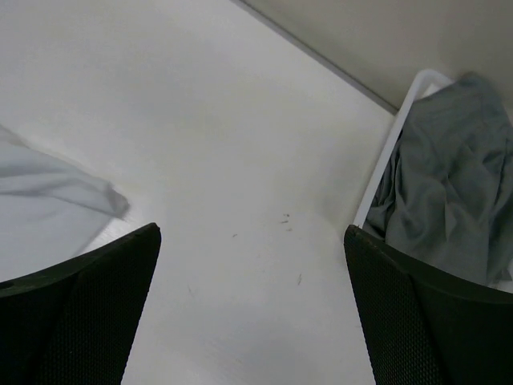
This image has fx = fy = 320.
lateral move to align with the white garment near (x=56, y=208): Left: 10 inches
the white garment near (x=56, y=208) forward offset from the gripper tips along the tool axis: 6 inches
